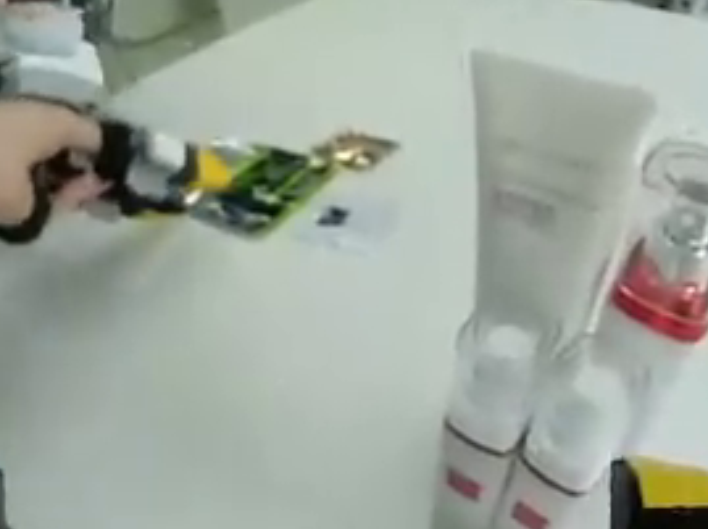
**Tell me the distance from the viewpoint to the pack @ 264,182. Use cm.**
about 47.8 cm

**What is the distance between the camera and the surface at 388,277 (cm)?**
about 37.4 cm

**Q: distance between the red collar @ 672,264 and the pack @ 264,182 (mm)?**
about 377 mm

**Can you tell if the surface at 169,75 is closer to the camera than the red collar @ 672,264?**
no

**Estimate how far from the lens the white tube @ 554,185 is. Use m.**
about 0.166 m

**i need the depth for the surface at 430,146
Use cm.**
about 51.0 cm

